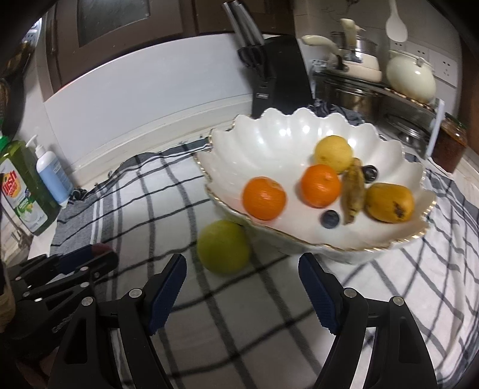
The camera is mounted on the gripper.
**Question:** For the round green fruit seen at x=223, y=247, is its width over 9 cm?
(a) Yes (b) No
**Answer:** b

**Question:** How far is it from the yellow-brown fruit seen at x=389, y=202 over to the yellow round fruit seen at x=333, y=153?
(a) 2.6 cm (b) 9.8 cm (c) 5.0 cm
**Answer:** b

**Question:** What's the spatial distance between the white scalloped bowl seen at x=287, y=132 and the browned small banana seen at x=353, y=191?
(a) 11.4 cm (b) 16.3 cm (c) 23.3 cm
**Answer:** b

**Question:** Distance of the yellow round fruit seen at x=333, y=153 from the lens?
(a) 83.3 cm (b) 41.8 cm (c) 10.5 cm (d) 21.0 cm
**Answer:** d

